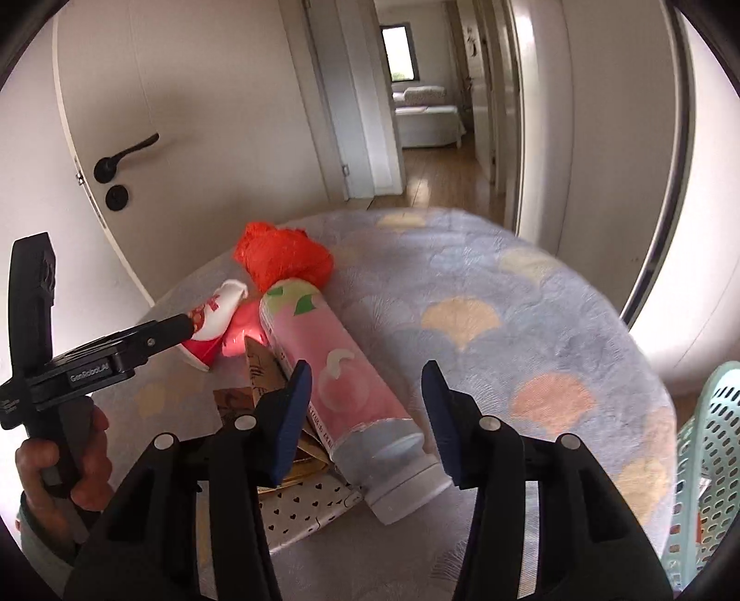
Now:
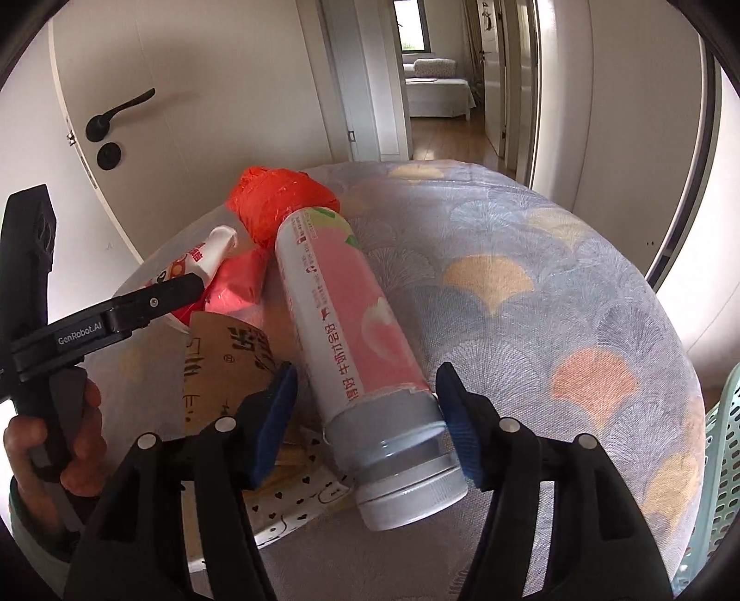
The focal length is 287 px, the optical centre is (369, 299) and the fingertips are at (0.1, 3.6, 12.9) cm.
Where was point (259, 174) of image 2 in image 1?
[263, 232]
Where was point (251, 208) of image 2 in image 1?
[258, 263]
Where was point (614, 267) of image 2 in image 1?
[578, 298]
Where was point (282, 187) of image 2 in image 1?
[284, 246]
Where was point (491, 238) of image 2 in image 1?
[464, 282]
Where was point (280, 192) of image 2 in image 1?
[282, 251]
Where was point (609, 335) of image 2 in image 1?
[569, 360]
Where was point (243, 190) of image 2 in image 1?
[249, 245]
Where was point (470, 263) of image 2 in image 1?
[445, 306]
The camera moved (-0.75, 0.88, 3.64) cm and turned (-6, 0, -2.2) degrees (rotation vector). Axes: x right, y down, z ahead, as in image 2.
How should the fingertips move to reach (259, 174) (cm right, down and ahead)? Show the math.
Same point in image 1: (263, 232)
Lens distortion: too large to triangulate
Depth ≈ 21.7 cm
Right of the camera ≈ -9.4 cm
Down from the camera ≈ -10.7 cm
From the fingertips = (right, down, depth) - fingertips = (-9.4, -10.7, 21.7) - (0.1, 3.6, 12.9) = (-9.5, -14.3, 8.8) cm
Between the fingers? no
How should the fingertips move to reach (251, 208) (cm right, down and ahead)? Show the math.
Same point in image 1: (258, 263)
Lens distortion: too large to triangulate
Depth ≈ 19.0 cm
Right of the camera ≈ -8.6 cm
Down from the camera ≈ -6.7 cm
From the fingertips = (right, down, depth) - fingertips = (-8.6, -6.7, 19.0) - (0.1, 3.6, 12.9) = (-8.7, -10.3, 6.1) cm
Between the fingers? no
